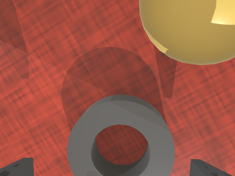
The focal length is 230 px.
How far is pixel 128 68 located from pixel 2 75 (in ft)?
0.255

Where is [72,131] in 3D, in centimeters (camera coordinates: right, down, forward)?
(-2.4, 2.3, 12.2)

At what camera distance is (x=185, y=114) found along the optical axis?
137 mm

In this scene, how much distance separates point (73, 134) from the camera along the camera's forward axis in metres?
0.123

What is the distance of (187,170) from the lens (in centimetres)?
14.1

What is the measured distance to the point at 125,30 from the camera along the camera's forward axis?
132mm

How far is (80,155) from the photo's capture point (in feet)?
0.407

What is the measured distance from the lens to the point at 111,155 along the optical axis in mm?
143

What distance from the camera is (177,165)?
14.1 centimetres

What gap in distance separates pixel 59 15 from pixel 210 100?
4.00 inches

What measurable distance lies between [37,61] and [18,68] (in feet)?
0.043

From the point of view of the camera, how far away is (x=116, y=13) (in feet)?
0.431

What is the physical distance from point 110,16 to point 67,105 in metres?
0.059

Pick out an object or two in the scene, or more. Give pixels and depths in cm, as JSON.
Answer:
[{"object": "ball", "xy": [191, 29], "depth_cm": 8.2}]

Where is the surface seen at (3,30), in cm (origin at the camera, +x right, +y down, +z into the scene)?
(-6.8, -3.4, 13.7)
